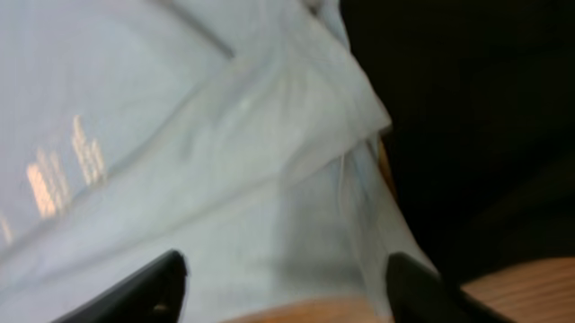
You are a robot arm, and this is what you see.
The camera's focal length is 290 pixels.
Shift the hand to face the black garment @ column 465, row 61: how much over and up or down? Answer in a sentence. Jog 9.1 centimeters right and 5.6 centimeters up.
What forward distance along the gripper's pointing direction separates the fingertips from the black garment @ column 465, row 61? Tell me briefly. Approximately 8.2 centimeters.
